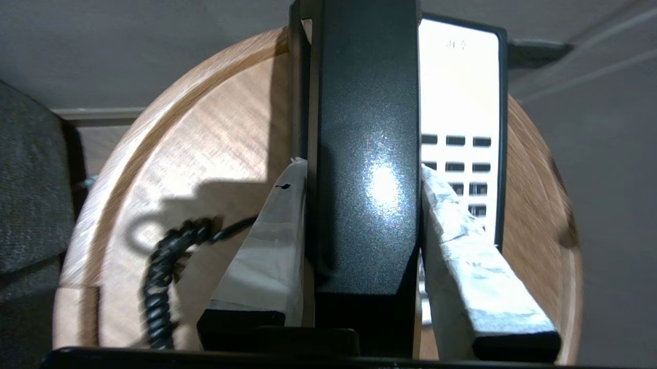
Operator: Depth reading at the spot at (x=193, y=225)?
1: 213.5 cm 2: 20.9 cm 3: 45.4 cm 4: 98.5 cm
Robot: 2
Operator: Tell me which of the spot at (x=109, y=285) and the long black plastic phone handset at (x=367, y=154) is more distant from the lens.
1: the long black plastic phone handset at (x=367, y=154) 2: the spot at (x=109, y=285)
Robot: 2
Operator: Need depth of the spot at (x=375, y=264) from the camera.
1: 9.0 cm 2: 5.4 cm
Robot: 1
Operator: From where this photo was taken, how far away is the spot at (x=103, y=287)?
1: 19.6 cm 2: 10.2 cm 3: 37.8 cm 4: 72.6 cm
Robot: 1
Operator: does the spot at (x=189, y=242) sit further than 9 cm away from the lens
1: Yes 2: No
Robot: 1
